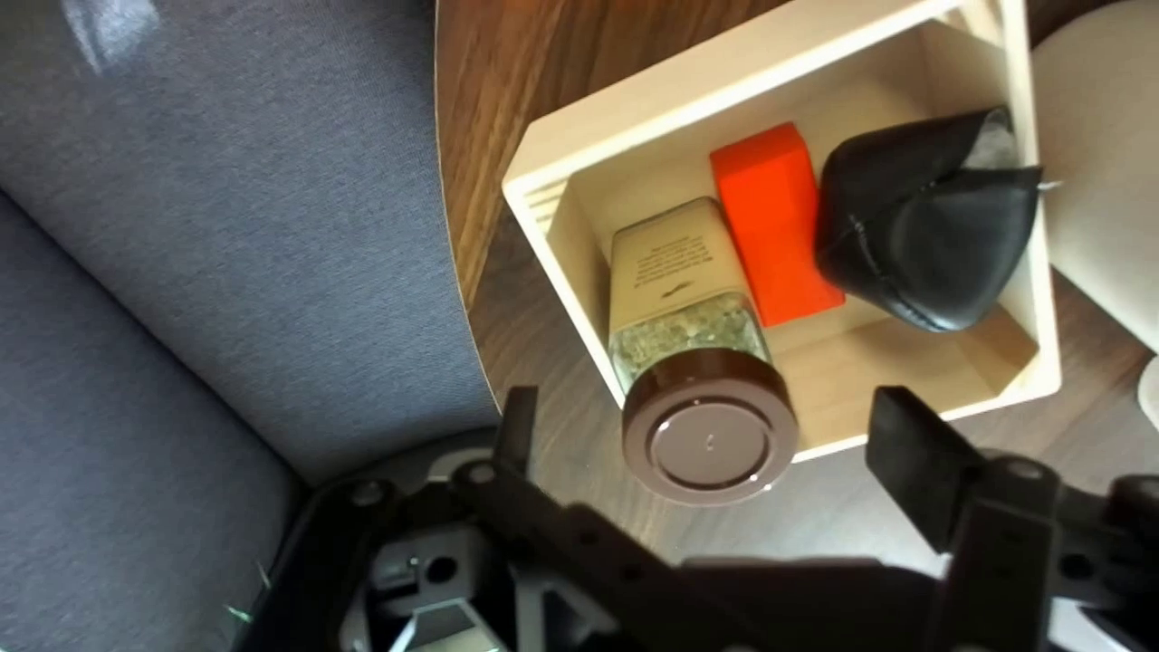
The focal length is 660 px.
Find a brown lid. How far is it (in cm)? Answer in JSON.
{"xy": [710, 424], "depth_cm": 15.9}
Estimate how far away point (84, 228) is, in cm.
88.0
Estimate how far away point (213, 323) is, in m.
0.955
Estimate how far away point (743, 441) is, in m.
0.162
